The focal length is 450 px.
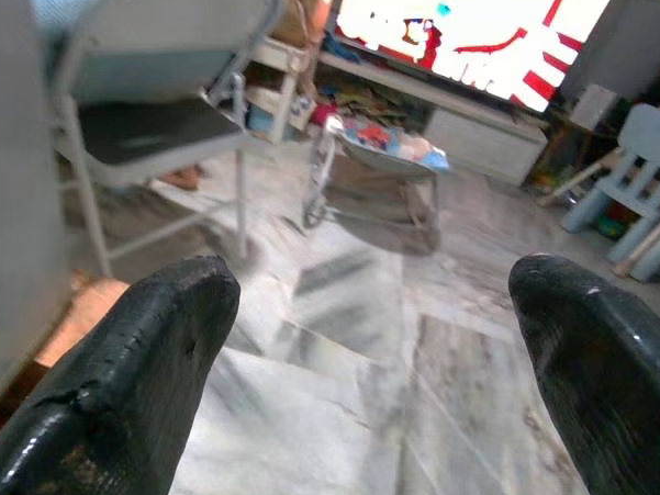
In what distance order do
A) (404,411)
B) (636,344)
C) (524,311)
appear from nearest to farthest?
(636,344) < (524,311) < (404,411)

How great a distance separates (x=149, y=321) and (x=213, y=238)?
1.25m

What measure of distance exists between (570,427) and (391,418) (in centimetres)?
98.3

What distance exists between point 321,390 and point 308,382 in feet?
0.11

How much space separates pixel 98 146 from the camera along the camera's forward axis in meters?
0.81

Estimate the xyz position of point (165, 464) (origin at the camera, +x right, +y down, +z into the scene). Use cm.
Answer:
(-2.7, 3.6, 7.3)

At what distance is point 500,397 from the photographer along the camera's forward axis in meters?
1.12

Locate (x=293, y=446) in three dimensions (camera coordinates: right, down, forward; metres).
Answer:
(-0.073, 0.402, 0.885)

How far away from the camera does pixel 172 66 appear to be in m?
0.85

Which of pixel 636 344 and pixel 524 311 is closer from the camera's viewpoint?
pixel 636 344

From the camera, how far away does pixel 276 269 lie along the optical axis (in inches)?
49.49

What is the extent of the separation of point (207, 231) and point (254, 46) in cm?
55.1

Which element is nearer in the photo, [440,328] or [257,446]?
[257,446]

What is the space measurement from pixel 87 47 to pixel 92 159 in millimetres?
202

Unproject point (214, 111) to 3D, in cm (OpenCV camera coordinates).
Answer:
(-27.3, -32.2, 104.2)

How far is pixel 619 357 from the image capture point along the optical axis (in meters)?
0.07

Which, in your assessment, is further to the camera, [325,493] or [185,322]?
[325,493]

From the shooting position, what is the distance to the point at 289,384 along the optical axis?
38.76 inches

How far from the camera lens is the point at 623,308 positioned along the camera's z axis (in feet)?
0.23

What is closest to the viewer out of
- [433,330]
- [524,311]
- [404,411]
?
[524,311]

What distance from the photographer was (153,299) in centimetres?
7.0

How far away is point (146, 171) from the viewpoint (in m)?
0.85

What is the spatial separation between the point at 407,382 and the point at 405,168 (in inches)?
24.85
